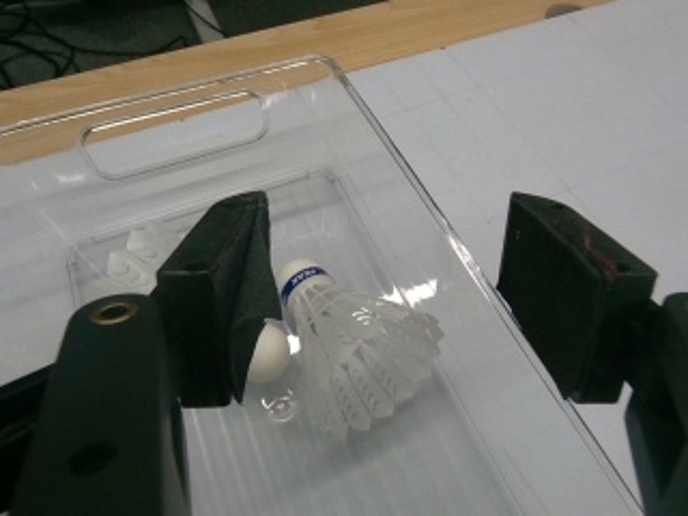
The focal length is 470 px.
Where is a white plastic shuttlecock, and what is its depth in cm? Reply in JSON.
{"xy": [368, 338], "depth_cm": 21.5}
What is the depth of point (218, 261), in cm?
8.1
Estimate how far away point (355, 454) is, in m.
0.200
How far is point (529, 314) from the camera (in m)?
0.101
